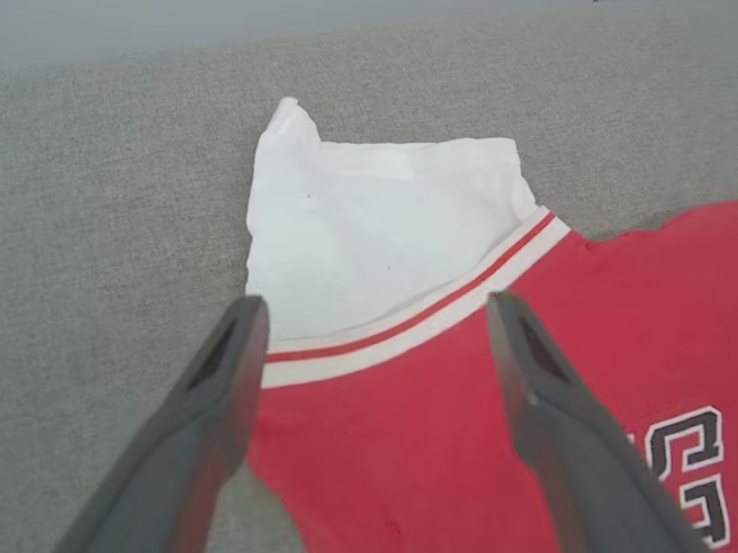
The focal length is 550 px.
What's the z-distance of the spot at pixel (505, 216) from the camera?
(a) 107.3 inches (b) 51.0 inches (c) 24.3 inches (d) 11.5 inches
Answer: (d) 11.5 inches
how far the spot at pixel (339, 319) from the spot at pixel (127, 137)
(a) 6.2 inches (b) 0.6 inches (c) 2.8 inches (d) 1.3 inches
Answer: (a) 6.2 inches
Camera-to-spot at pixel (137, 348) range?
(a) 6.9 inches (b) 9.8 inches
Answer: (b) 9.8 inches
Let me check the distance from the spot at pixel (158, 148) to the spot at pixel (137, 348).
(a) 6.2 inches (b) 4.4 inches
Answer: (b) 4.4 inches
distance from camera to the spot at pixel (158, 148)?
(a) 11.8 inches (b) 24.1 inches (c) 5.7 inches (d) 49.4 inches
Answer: (a) 11.8 inches
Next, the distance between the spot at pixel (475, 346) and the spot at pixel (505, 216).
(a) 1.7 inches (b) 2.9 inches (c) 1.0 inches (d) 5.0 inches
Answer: (b) 2.9 inches
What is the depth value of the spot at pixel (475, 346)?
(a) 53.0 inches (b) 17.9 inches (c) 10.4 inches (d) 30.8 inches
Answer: (c) 10.4 inches
